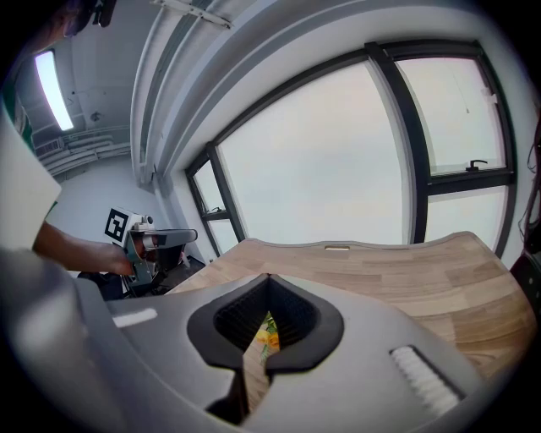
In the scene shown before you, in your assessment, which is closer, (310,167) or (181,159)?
(310,167)

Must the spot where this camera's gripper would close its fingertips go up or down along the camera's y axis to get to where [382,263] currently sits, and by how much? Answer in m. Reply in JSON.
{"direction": "down", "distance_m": 0.138}

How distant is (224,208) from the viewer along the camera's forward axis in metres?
1.744

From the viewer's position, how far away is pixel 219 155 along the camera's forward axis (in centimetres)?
139.4

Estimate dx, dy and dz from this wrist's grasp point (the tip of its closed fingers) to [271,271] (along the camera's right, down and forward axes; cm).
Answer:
(1.3, 22.0, 43.8)

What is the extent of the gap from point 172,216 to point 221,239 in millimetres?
1216

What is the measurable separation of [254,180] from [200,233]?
146.1 centimetres

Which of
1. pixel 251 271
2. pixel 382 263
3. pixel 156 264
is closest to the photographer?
pixel 156 264

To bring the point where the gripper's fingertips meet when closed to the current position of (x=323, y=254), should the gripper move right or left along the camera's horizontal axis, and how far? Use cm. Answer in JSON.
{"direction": "right", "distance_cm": 25.0}

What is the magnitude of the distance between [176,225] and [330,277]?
9.190ft

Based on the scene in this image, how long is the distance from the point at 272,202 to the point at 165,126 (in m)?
1.350

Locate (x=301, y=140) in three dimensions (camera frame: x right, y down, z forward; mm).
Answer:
(230, -526, 868)

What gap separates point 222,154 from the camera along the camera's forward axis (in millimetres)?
1391

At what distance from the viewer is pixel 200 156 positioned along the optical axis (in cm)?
152.9

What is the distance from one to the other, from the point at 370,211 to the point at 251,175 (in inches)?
42.41

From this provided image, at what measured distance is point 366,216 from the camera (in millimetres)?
779

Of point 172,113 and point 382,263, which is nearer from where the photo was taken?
point 382,263

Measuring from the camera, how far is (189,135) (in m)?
1.064

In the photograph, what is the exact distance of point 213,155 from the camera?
1353mm

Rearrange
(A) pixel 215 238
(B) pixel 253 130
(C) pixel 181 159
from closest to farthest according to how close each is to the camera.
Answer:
1. (B) pixel 253 130
2. (C) pixel 181 159
3. (A) pixel 215 238

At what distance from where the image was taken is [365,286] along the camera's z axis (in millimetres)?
315

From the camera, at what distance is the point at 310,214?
1035mm

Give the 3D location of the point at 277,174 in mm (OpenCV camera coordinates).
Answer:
(63, -320, 1084)

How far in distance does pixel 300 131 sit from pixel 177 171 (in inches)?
78.13

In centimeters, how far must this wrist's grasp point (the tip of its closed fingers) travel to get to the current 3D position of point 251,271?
54.0

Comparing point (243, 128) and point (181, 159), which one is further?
point (181, 159)

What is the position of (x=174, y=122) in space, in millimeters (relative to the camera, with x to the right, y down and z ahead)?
(-986, -918, 970)
